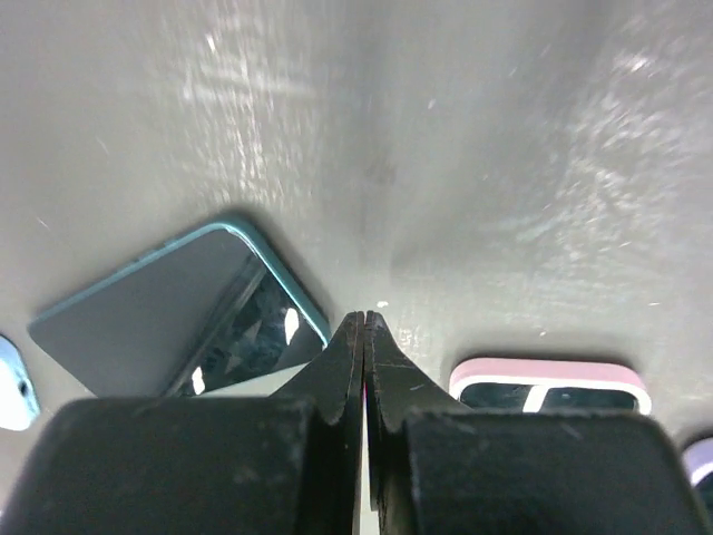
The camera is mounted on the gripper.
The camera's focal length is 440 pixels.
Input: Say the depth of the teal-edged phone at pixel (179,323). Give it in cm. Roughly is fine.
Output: Approximately 19 cm
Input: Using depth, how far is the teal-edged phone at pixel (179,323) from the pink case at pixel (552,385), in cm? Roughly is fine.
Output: Approximately 16 cm
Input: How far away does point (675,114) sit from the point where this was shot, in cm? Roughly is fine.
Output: Approximately 12 cm
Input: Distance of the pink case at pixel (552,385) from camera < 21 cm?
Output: Yes
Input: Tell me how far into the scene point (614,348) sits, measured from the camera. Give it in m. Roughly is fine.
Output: Approximately 0.16 m
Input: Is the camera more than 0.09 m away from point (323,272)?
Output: Yes
